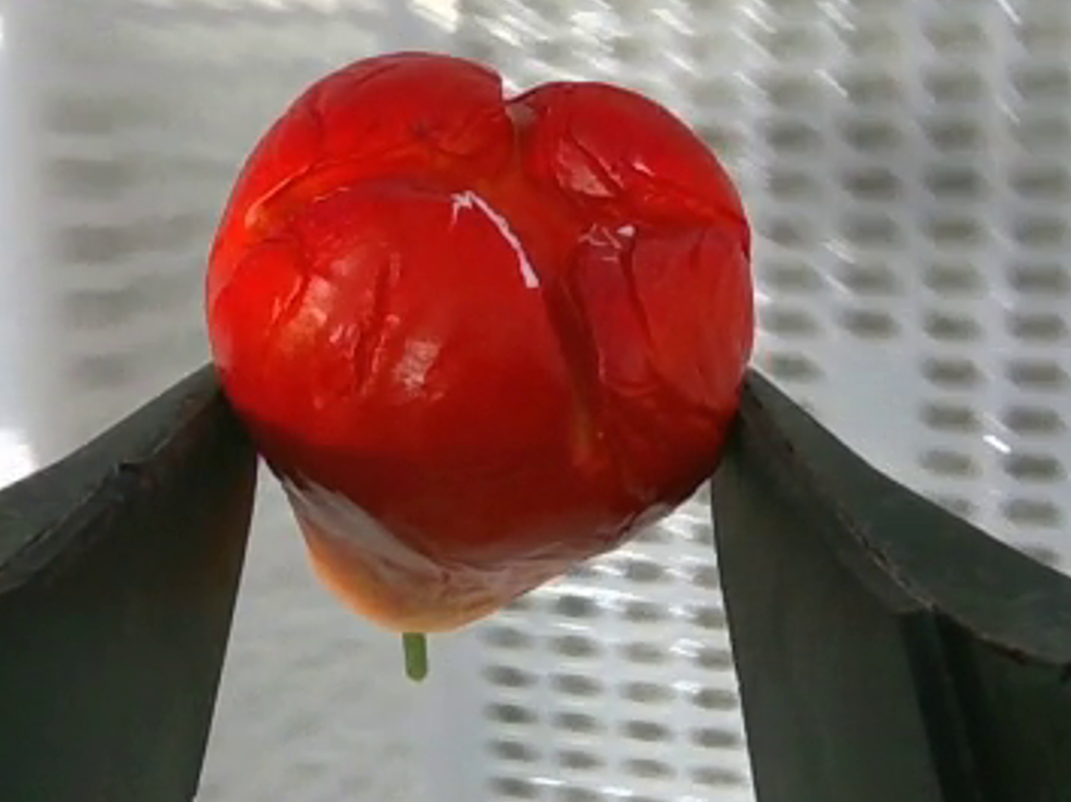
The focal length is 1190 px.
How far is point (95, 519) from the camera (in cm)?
9.4
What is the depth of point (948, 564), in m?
0.080
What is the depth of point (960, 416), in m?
0.240
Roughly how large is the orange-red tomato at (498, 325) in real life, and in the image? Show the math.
Real size ≈ 5.8 cm
Edges: (367, 62), (610, 550)
Size in the image = √((610 - 367)² + (550 - 62)²) = 545 px
